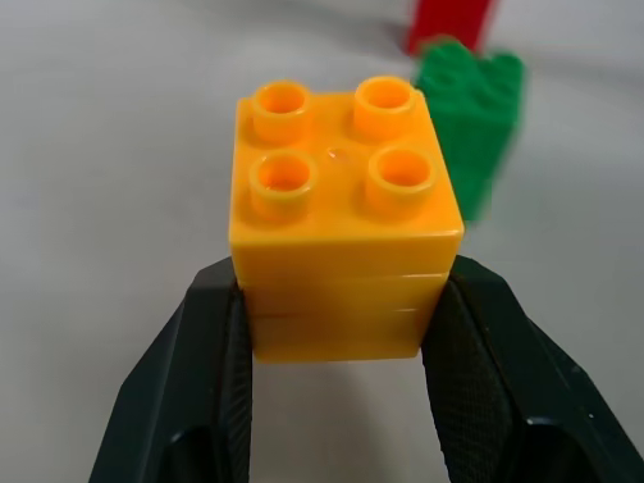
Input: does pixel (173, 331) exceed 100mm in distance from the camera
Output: No.
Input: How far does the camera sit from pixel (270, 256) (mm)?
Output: 72
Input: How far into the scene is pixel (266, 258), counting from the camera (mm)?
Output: 73
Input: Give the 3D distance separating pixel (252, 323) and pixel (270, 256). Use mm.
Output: 17
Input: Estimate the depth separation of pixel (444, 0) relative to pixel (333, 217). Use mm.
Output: 143
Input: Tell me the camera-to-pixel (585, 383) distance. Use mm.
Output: 65
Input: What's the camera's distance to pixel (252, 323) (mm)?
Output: 84
